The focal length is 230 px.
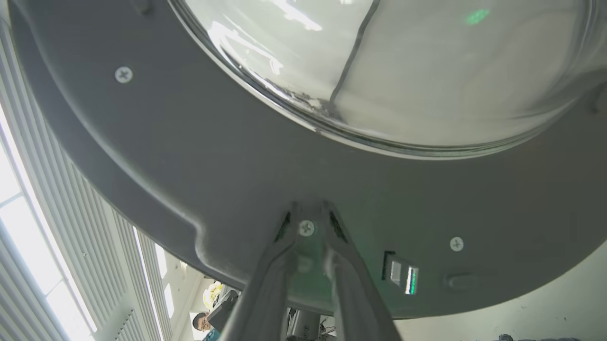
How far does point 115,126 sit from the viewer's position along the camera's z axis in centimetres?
11.6

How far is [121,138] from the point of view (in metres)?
0.115

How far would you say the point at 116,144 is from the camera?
0.114 metres
